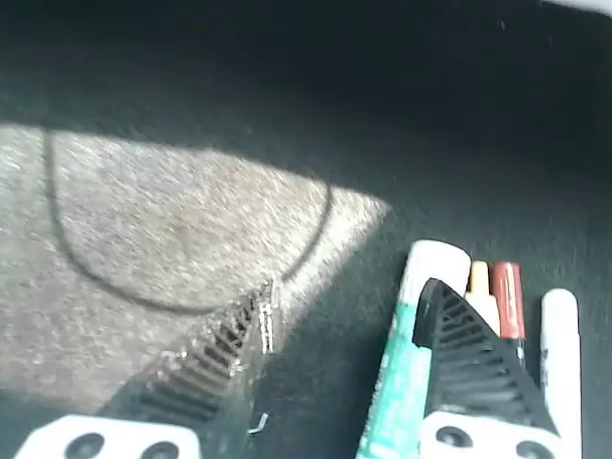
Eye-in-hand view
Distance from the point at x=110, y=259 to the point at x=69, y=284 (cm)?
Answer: 1.6 centimeters
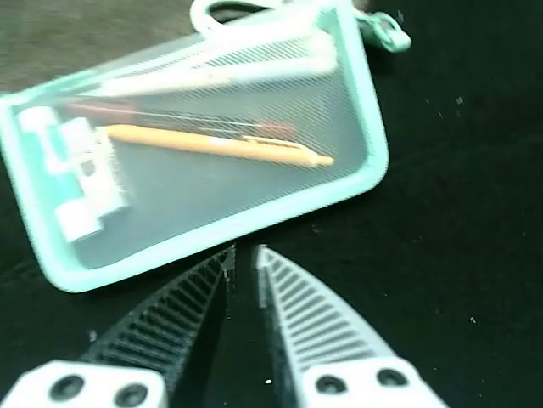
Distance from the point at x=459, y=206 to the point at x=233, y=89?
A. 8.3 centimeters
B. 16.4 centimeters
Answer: B
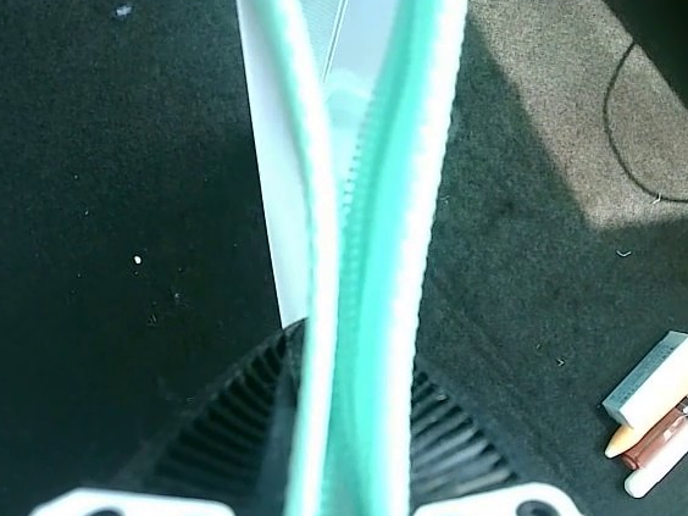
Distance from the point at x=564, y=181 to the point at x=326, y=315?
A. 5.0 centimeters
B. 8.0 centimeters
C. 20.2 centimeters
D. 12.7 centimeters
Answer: C
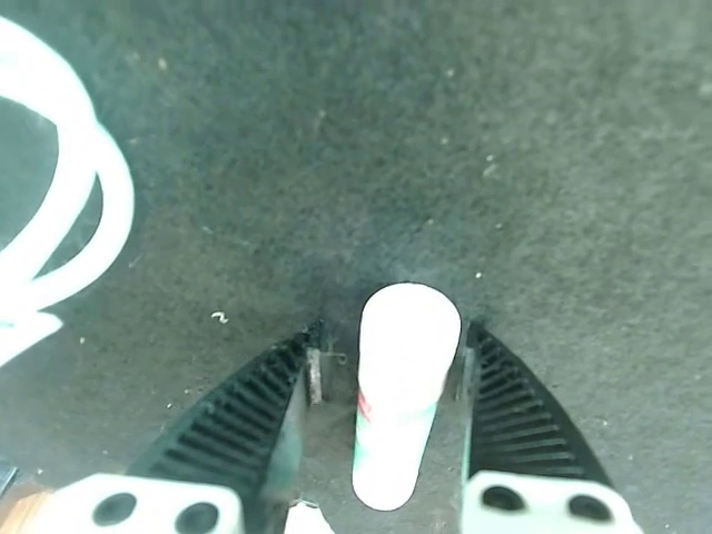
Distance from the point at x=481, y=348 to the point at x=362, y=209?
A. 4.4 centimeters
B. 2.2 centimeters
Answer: A
